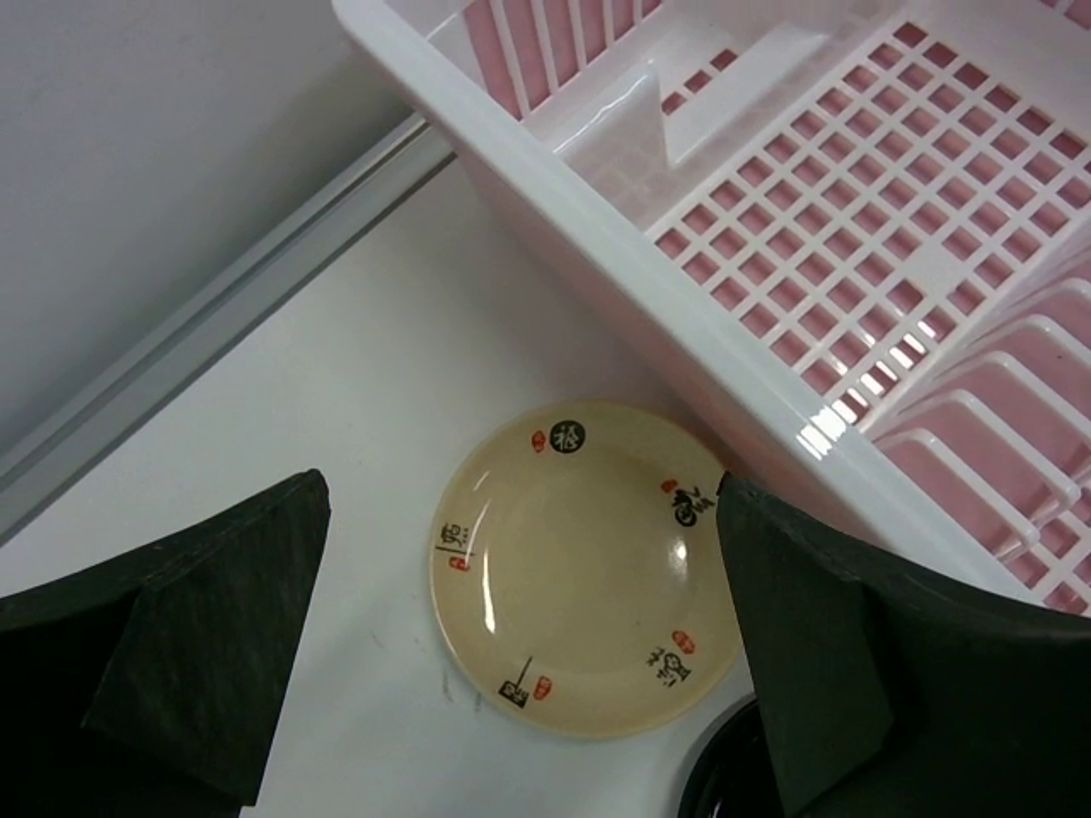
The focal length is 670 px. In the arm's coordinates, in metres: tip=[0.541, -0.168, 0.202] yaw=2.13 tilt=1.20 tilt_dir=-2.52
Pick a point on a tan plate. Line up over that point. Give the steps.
Tan plate: at (582, 595)
Where the gripper would land: (592, 567)
Gap right in the image ≈ -0.005 m
Gap up in the image ≈ -0.012 m
Image right, in the arm's axes = (cos(yaw), sin(yaw)) = (cos(2.13), sin(2.13)) = (-0.531, 0.848)
Image up, in the arm's axes = (-sin(yaw), cos(yaw)) = (-0.848, -0.531)
Move = gap right × image right + gap up × image up = -0.005 × (-0.531, 0.848) + (-0.012) × (-0.848, -0.531) = (0.013, 0.002) m
Goal = tip + move = (0.541, -0.168) + (0.013, 0.002) = (0.554, -0.166) m
Length of the move = √(0.013² + 0.002²) = 0.013 m
Lined up already (within 0.02 m)? 0.013 < 0.02, so yes
